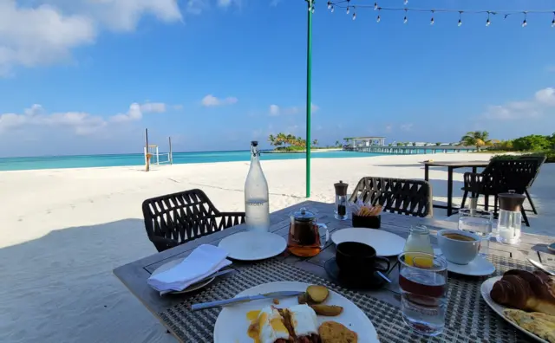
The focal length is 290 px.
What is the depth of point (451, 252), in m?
0.64
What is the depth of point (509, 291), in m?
0.49
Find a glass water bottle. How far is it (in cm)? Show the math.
Position in the image: (256, 194)
Endpoints: (254, 141), (257, 230)
Size in the image = sqrt((257 - 254)**2 + (230 - 141)**2) = 89 px
Actual size ~ 28.2 cm
Depth = focal length * actual size / size in the image = 290 * 28.2 / 89 = 91.9 cm
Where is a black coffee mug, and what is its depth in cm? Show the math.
Position in the image: (358, 259)
Endpoints: (336, 254), (388, 266)
Size in the image = sqrt((388 - 336)**2 + (266 - 254)**2) = 53 px
Actual size ~ 11.0 cm
Depth = focal length * actual size / size in the image = 290 * 11.0 / 53 = 60.2 cm
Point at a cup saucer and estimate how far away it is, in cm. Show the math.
Position in the image: (353, 279)
Endpoints: (323, 267), (382, 285)
Size in the image = sqrt((382 - 323)**2 + (285 - 267)**2) = 62 px
Actual size ~ 12.4 cm
Depth = focal length * actual size / size in the image = 290 * 12.4 / 62 = 58.0 cm
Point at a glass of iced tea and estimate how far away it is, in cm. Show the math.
Position in the image: (423, 292)
Endpoints: (420, 253), (428, 335)
Size in the image = sqrt((428 - 420)**2 + (335 - 253)**2) = 82 px
Actual size ~ 13.7 cm
Depth = focal length * actual size / size in the image = 290 * 13.7 / 82 = 48.5 cm
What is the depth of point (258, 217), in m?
0.91
